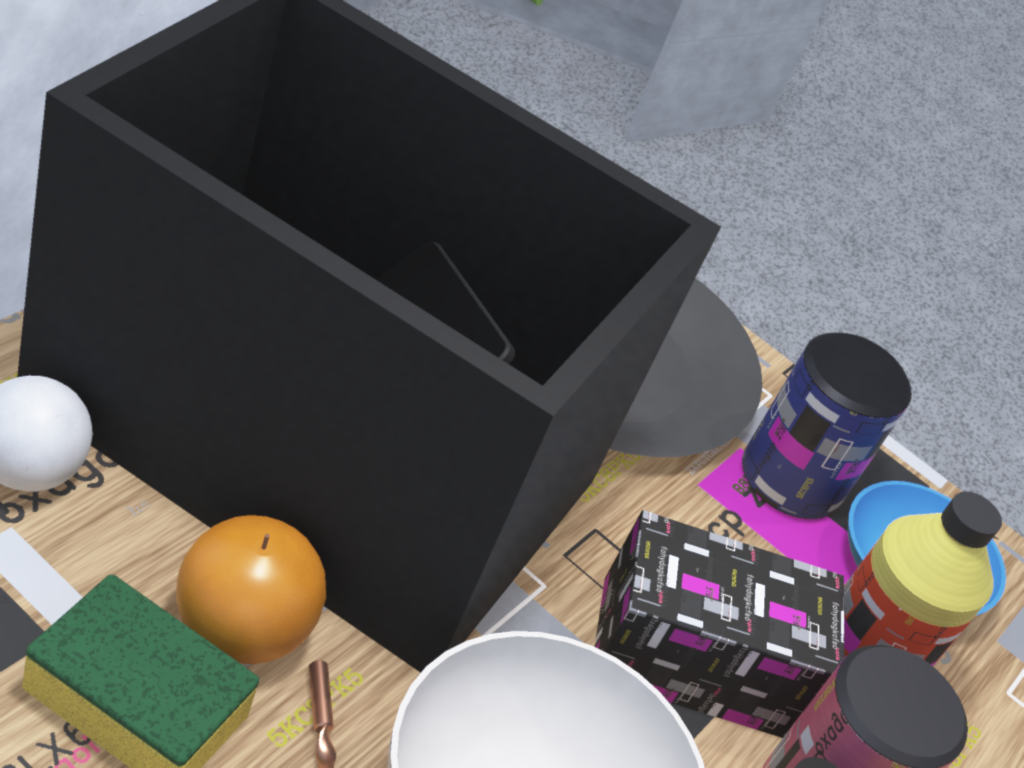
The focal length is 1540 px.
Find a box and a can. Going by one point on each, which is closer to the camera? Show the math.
Box: pixel (722, 623), depth ≈ 85.3 cm
Can: pixel (826, 425), depth ≈ 96.8 cm
Comparison: 85.3 < 96.8
Answer: box
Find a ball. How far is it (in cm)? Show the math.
Pixel: (41, 433)
Opposite edges: (46, 377), (46, 489)
Span in the image = 489 - 377 = 112 px
Real span ≈ 6.1 cm
Depth = focal length × real span / span in the image = 1540 × 6.1 / 112 = 83.9 cm
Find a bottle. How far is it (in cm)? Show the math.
Pixel: (923, 580)
Opposite edges: (873, 547), (971, 619)
Span in the image = √((971 - 873)² + (619 - 547)²) = 122 px
Real span ≈ 6.7 cm
Depth = focal length × real span / span in the image = 1540 × 6.7 / 122 = 84.6 cm
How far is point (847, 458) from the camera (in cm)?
98.3
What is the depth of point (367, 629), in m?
0.859
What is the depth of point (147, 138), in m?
0.758
